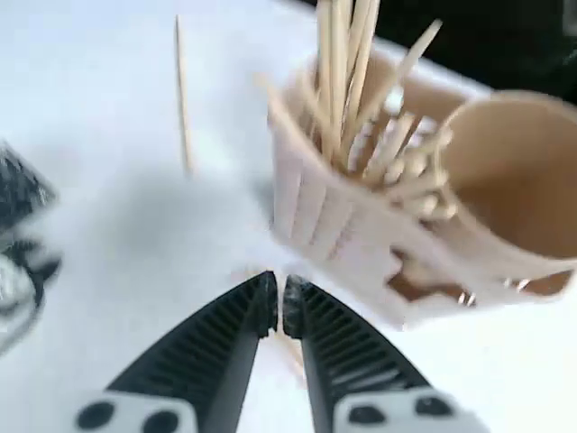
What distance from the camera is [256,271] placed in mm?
324

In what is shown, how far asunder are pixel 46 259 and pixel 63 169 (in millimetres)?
81

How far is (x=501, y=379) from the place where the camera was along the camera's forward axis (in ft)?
0.981

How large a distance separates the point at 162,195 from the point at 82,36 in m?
0.203

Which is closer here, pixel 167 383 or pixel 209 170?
pixel 167 383

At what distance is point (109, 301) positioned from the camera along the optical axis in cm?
31.0

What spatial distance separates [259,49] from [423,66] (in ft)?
0.558

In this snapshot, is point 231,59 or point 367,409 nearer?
point 367,409

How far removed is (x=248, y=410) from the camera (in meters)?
0.288

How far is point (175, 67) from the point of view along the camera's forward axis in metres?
0.402

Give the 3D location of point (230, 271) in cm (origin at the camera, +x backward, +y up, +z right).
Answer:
(-32.3, -4.4, -5.3)

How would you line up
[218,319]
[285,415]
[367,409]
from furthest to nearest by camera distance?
1. [285,415]
2. [218,319]
3. [367,409]

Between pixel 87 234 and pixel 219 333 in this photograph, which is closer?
pixel 219 333

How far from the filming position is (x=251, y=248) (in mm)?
331

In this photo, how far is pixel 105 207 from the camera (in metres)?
0.340

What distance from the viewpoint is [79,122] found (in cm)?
37.1

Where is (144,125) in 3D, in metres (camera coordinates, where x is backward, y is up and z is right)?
(-0.373, 0.083, -0.140)

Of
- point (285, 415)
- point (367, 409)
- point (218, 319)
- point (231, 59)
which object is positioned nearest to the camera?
point (367, 409)

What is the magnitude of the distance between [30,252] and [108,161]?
95 millimetres

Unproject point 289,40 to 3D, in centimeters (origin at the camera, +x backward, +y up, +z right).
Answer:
(-42.2, 18.3, -0.8)

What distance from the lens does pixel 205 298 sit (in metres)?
0.315

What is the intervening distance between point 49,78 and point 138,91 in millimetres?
87

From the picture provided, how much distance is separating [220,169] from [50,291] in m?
0.163
